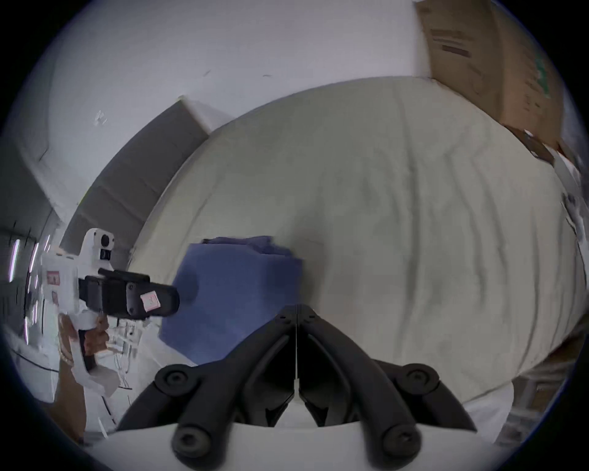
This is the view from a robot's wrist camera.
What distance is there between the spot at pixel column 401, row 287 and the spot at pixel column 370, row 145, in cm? around 28.0 cm
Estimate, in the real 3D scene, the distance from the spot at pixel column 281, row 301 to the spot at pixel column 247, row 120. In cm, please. around 93.2 cm
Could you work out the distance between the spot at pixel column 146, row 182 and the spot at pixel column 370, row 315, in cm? around 101.8 cm
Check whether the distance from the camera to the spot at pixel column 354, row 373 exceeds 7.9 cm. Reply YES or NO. NO
